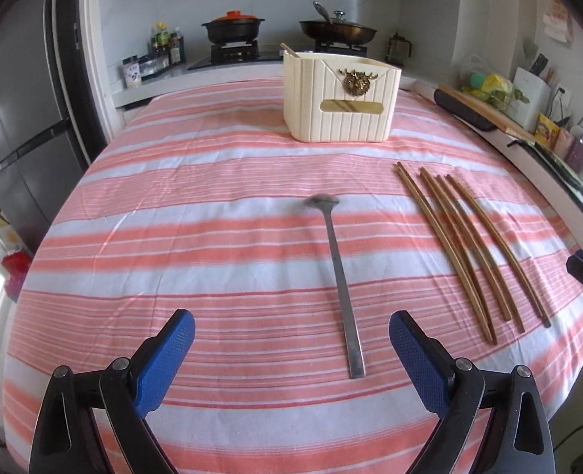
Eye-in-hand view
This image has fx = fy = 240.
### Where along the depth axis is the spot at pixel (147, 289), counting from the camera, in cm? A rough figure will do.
17 centimeters

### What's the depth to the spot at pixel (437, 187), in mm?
271 millimeters

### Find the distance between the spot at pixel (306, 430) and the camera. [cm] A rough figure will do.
11 centimeters

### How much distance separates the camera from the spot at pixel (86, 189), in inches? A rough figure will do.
10 inches

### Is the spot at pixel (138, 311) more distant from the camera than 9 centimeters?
Yes

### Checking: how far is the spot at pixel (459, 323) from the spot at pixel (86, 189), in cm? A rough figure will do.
48 centimeters

